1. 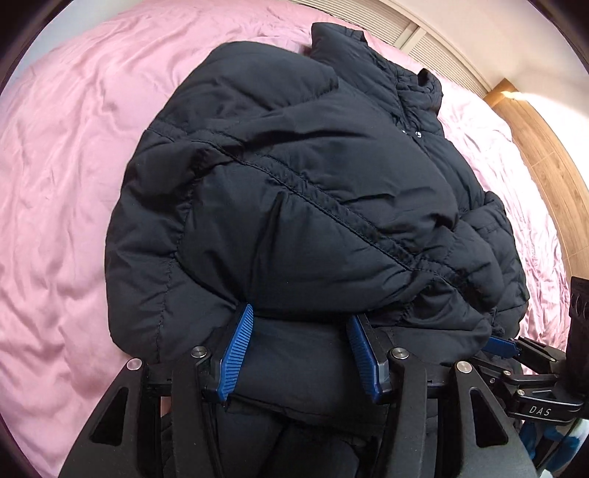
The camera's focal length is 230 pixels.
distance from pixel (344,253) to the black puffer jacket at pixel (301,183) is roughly 3 centimeters
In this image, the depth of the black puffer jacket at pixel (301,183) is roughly 9 centimeters.
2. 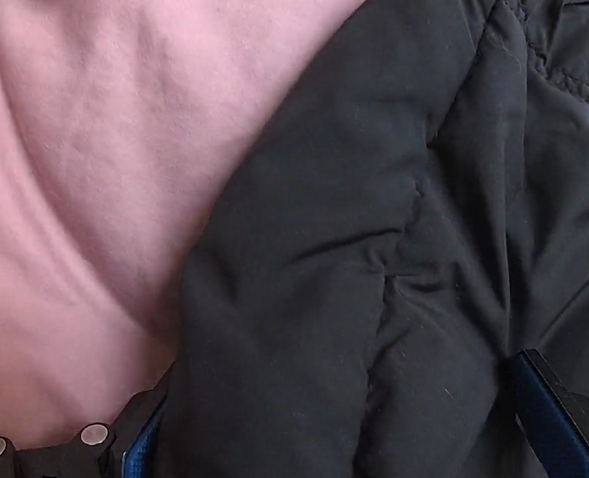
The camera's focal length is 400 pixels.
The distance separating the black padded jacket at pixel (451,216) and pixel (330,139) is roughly 3 centimeters.
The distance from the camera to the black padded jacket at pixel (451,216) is 9 centimeters.
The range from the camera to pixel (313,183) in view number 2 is 8 centimeters.
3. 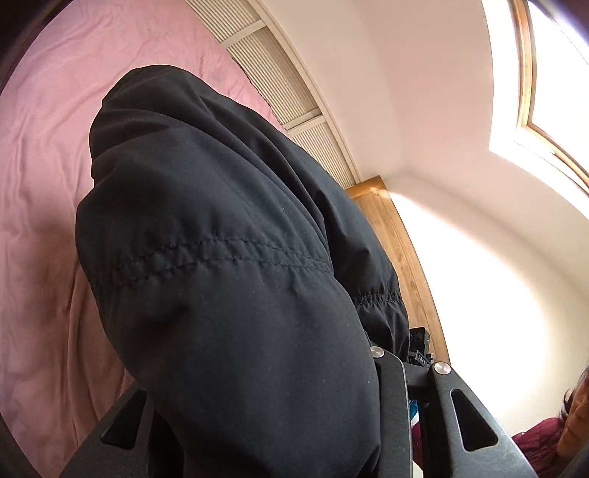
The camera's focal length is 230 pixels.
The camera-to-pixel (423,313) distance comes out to 117 centimeters.
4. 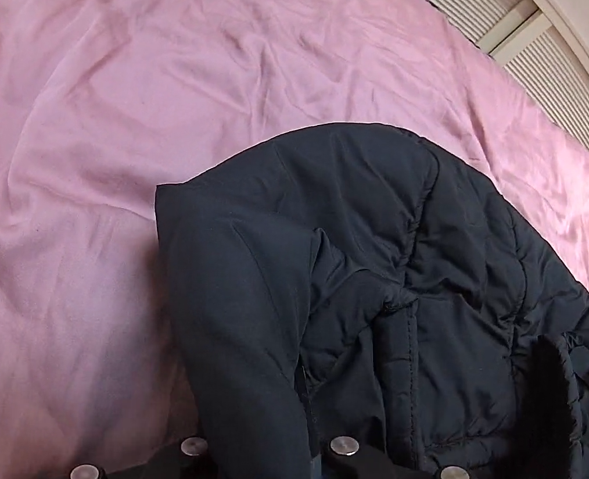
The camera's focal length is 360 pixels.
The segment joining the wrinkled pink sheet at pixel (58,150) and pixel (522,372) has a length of 27 centimeters.
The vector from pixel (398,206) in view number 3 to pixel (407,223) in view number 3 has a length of 16 centimeters.
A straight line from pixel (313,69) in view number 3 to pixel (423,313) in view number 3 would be 153 centimeters long.
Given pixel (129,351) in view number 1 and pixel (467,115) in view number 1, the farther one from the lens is pixel (467,115) in view number 1.
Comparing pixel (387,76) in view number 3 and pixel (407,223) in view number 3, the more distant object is pixel (407,223) in view number 3.
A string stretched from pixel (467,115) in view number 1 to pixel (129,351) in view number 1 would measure 115 centimeters.
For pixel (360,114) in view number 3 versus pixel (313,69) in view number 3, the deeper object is pixel (360,114) in view number 3.
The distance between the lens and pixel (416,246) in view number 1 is 10 centimeters.
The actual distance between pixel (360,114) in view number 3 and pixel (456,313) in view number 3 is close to 137 centimeters.
